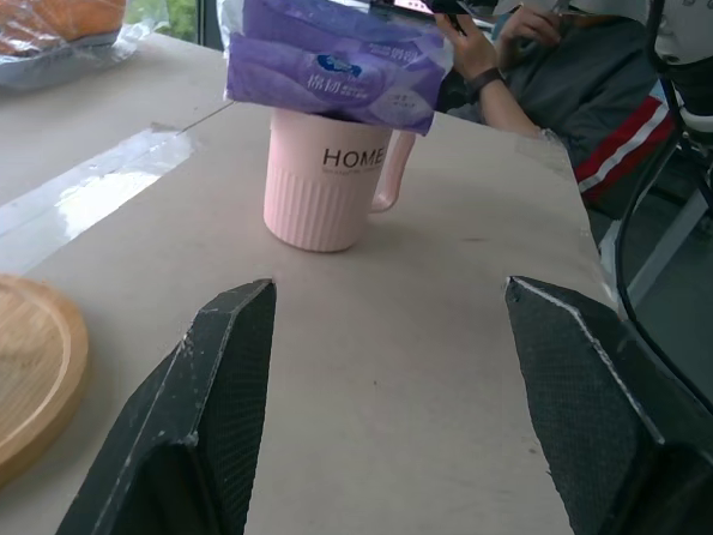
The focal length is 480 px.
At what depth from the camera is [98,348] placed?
0.755 feet

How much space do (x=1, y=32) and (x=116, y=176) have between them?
0.630ft

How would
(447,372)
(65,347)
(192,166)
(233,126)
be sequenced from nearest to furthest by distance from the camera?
(65,347), (447,372), (192,166), (233,126)

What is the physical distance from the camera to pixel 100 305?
253mm

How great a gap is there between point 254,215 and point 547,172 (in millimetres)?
356

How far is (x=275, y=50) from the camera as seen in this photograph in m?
0.24

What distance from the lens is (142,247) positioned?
30.0cm

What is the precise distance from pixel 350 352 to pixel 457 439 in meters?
0.07

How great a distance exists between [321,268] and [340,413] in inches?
4.45

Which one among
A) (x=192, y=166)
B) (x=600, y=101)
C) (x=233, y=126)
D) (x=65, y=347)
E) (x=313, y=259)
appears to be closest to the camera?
(x=65, y=347)

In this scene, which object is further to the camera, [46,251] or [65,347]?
[46,251]

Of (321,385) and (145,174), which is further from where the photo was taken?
(145,174)

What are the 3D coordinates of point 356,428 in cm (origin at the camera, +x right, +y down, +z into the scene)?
(0.0, 7.6, 22.6)

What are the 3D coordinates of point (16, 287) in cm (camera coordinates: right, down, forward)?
(-17.3, 1.0, 23.8)

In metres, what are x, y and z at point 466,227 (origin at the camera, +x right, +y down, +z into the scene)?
(0.092, -0.034, 0.402)

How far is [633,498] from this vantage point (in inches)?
2.41

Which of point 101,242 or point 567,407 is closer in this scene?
point 567,407

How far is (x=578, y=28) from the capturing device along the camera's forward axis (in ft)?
2.87

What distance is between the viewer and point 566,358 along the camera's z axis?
0.253 ft

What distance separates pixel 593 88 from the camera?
2.845 ft

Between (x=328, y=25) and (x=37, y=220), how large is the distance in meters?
0.22

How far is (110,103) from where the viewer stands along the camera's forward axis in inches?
18.03

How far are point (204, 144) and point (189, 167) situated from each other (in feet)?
0.15
